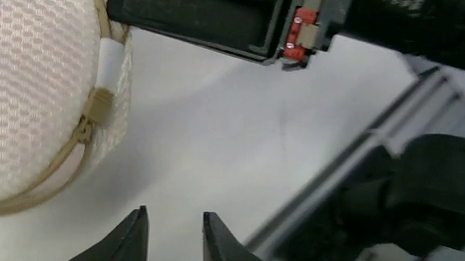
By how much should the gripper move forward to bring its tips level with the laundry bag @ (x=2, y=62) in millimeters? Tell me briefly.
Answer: Roughly 57 mm ahead of the tips.
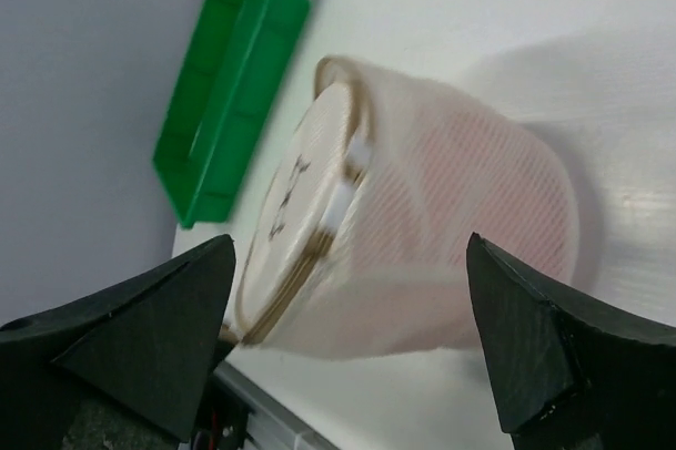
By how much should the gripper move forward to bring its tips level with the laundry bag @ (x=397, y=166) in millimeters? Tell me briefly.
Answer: Roughly 57 mm ahead of the tips.
